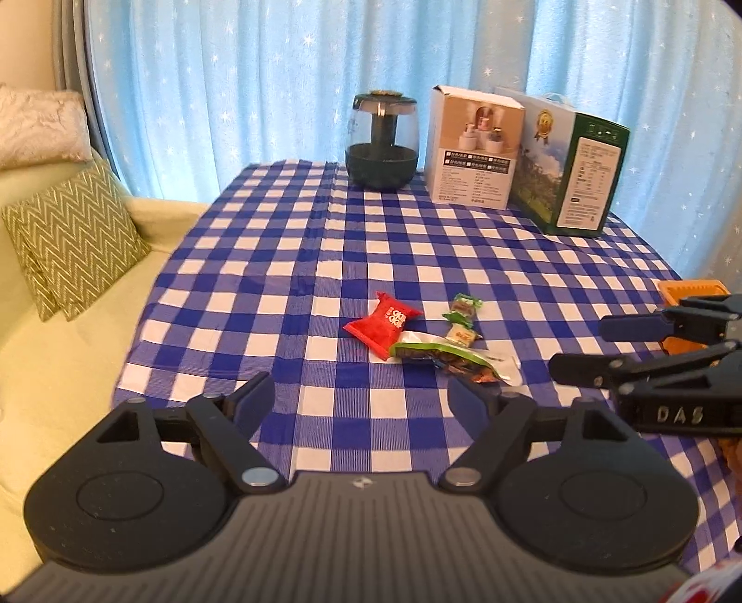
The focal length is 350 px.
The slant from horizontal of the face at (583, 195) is 89 deg.
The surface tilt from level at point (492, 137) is 88 deg.
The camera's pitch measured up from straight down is 48 deg.
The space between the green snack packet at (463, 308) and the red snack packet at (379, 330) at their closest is 2.8 cm.
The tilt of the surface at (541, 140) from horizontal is 88 deg.
